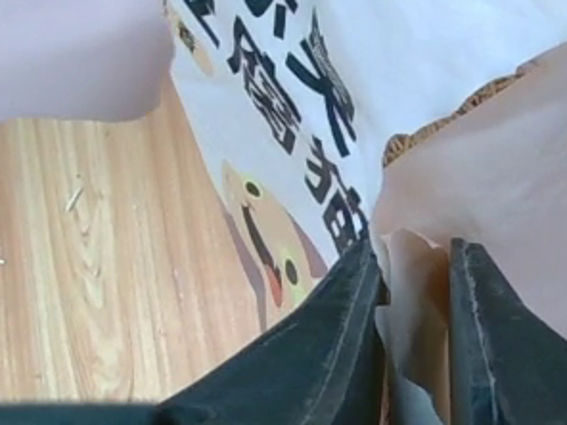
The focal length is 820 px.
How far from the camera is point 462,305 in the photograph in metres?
0.11

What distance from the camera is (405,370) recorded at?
12.3 centimetres

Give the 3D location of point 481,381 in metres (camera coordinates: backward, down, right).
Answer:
(-0.083, 0.017, 0.021)

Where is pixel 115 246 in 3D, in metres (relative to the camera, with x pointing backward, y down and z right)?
(-0.378, 0.014, -0.071)

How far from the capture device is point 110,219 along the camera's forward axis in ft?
1.26

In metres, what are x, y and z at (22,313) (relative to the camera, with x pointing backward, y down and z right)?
(-0.383, 0.043, -0.111)

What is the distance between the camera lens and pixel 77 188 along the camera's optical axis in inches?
15.49

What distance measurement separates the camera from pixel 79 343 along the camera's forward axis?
0.37m

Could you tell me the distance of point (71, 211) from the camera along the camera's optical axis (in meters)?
0.39

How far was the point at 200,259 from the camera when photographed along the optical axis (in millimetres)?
364

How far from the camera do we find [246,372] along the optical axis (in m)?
0.09

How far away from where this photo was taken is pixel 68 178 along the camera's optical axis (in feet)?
1.30
